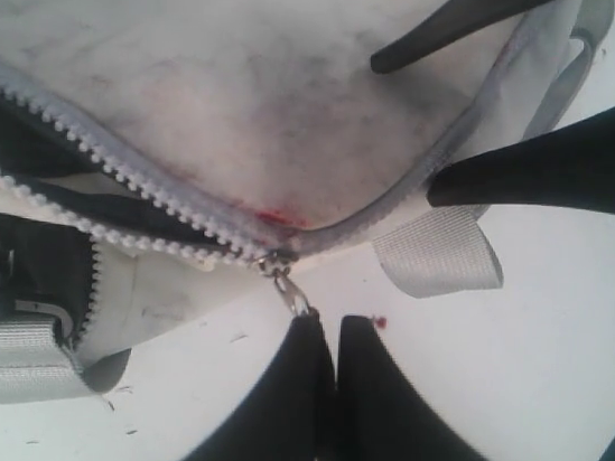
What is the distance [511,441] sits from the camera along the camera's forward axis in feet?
1.022

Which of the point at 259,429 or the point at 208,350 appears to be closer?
the point at 259,429

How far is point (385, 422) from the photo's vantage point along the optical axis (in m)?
0.078

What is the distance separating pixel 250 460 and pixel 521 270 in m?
0.280

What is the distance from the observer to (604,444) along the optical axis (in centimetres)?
33.1

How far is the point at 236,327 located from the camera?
0.853ft

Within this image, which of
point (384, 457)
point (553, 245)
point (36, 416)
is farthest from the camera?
point (553, 245)

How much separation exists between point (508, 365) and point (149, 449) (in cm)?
19.2

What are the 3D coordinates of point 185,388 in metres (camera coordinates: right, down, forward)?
(-0.054, 0.070, 0.253)

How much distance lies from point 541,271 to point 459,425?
0.099 meters

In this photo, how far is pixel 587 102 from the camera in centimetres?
33.0

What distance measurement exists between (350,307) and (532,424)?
132 millimetres

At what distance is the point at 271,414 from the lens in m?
0.080

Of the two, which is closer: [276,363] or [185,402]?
[276,363]

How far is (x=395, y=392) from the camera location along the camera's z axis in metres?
0.086

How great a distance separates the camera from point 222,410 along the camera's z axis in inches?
10.16

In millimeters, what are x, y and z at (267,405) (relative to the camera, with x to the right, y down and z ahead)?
(-6, 25, 82)

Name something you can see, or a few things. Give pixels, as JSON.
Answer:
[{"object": "slider", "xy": [273, 261]}]
